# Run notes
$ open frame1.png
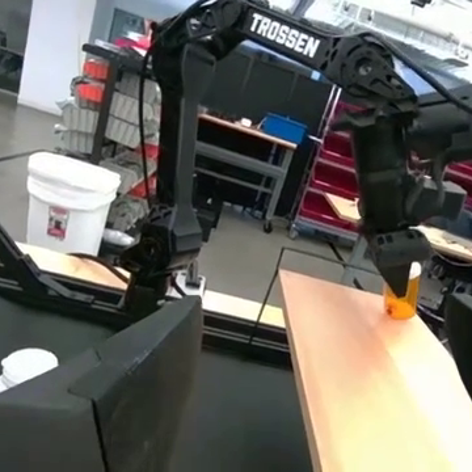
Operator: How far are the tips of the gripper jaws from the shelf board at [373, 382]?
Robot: About 294 millimetres.
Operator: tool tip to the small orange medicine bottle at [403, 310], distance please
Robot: About 442 millimetres.
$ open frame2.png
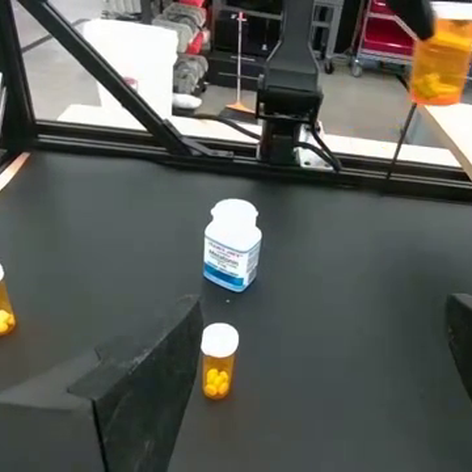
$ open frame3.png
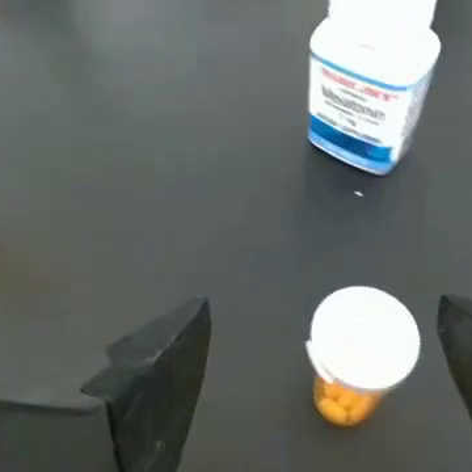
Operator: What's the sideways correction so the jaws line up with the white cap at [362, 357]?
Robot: Right: 9 millimetres.
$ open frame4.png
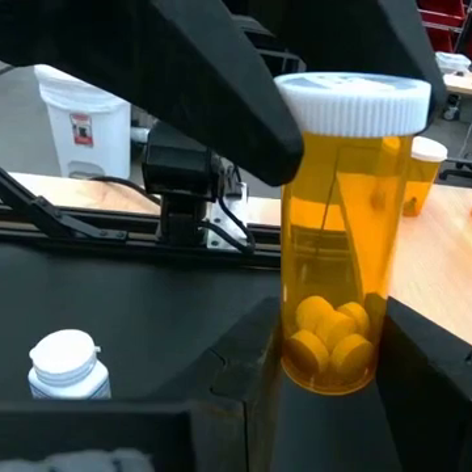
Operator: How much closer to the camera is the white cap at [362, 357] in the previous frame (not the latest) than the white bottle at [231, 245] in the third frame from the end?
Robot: 290 millimetres.
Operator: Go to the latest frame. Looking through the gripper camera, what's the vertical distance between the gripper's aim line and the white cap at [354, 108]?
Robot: Up: 52 millimetres.
